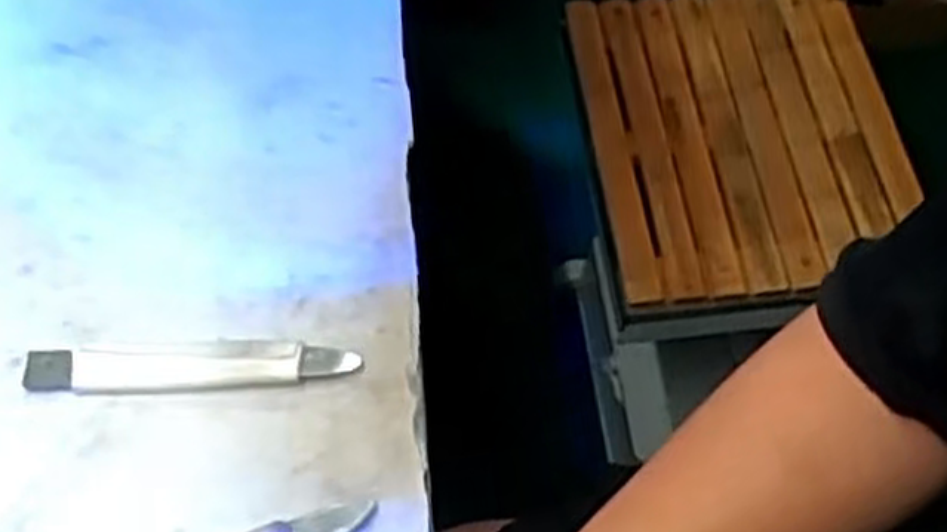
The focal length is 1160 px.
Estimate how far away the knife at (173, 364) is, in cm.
60.7
